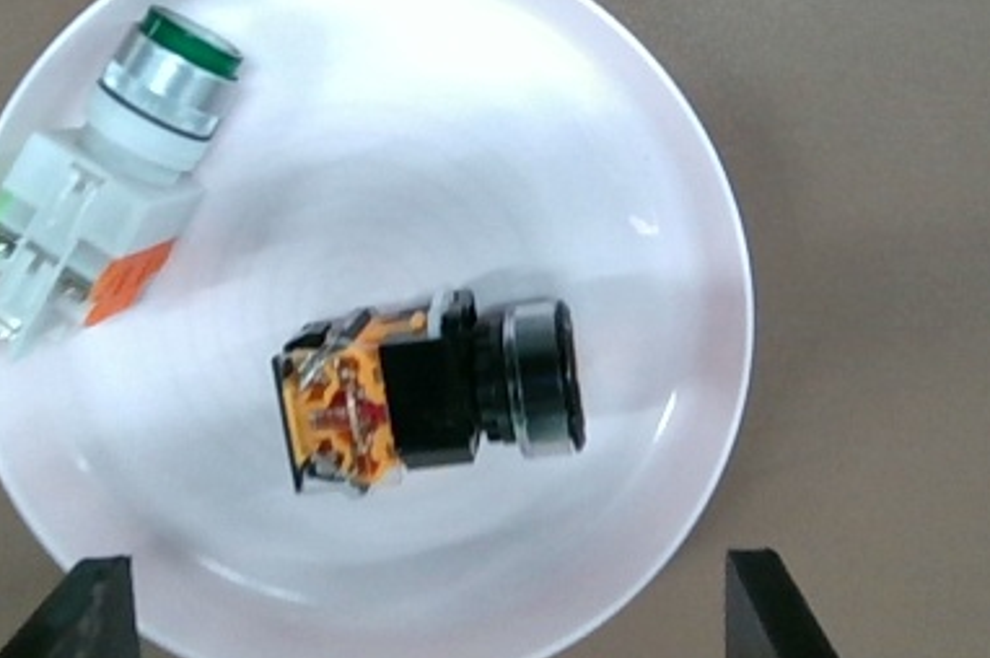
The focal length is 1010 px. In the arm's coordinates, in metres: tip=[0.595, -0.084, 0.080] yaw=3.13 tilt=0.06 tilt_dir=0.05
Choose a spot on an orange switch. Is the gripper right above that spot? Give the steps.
Orange switch: pixel (428, 395)
Where the gripper would land: (458, 446)
Offset right in the image ≈ -0.006 m
Offset up in the image ≈ 0.011 m
Image right, in the arm's axes = (cos(yaw), sin(yaw)) = (cos(3.13), sin(3.13)) = (-1.000, 0.012)
Image up, in the arm's axes = (-sin(yaw), cos(yaw)) = (-0.012, -1.000)
Move = offset right * image right + offset up * image up = -0.006 * (-1.000, 0.012) + 0.011 * (-0.012, -1.000) = (0.006, -0.011) m
New position = tip + move = (0.595, -0.084) + (0.006, -0.011) = (0.601, -0.095) m
Distance to move = sqrt(0.006^2 + (-0.011)^2) = 0.013 m
Lined up (within 0.02 m)? 0.013 < 0.02, so yes
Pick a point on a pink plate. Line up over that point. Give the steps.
Pink plate: pixel (517, 99)
Where the gripper would land: (458, 446)
Offset right in the image ≈ 0.013 m
Offset up in the image ≈ 0.075 m
Image right, in the arm's axes = (cos(yaw), sin(yaw)) = (cos(3.13), sin(3.13)) = (-1.000, 0.012)
Image up, in the arm's axes = (-sin(yaw), cos(yaw)) = (-0.012, -1.000)
Move = offset right * image right + offset up * image up = 0.013 * (-1.000, 0.012) + 0.075 * (-0.012, -1.000) = (-0.014, -0.075) m
New position = tip + move = (0.595, -0.084) + (-0.014, -0.075) = (0.581, -0.159) m
Distance to move = sqrt((-0.014)^2 + (-0.075)^2) = 0.076 m
Lined up to begin with (within 0.02 m)? 0.076 >= 0.02, so no
